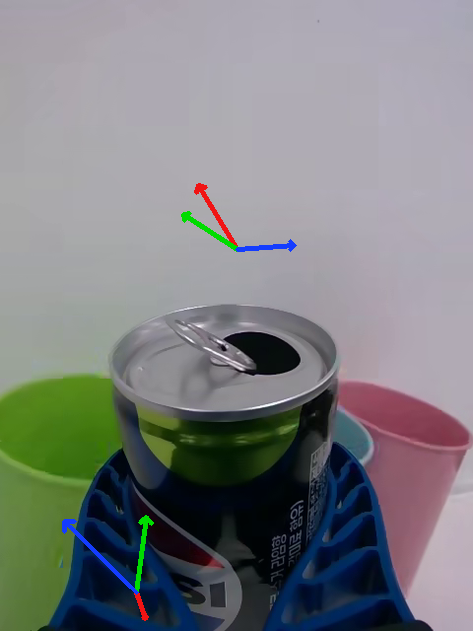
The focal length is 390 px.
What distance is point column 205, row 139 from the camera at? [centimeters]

Looks like 37.1 centimetres.

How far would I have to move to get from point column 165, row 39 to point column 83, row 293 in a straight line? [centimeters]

Roughly 23.7 centimetres in a straight line.

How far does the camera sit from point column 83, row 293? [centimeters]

Point column 83, row 293 sits about 35.7 centimetres away.

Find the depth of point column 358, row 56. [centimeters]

Its depth is about 41.6 centimetres.

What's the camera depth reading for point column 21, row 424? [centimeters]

Approximately 30.8 centimetres.

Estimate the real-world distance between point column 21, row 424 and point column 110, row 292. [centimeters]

Estimated: 13.5 centimetres.

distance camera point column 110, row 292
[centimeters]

Point column 110, row 292 sits about 36.7 centimetres away.

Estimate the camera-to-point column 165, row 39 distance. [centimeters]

Approximately 33.9 centimetres.

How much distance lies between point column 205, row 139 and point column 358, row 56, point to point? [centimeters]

About 20.2 centimetres.

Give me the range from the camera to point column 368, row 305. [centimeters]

Maybe 49.9 centimetres.

